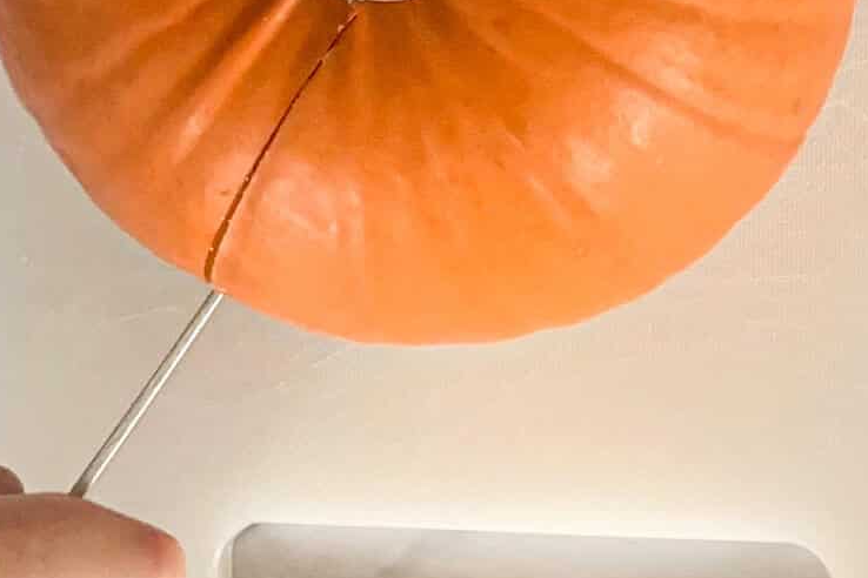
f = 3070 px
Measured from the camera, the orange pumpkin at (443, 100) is 57.8 cm away.
